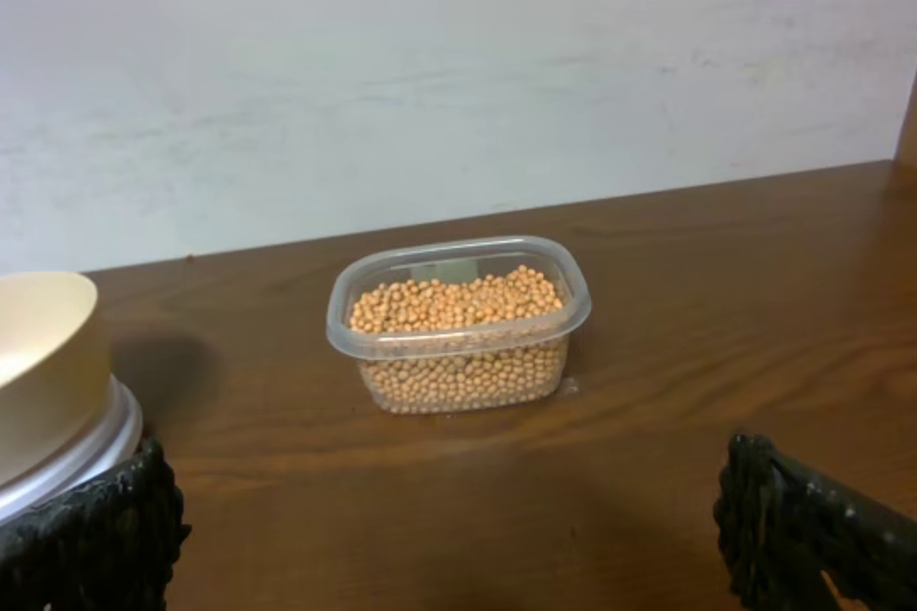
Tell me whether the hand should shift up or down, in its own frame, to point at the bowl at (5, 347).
down

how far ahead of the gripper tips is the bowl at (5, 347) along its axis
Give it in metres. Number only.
0.252

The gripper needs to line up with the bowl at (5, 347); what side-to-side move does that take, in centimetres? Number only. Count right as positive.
-29.8

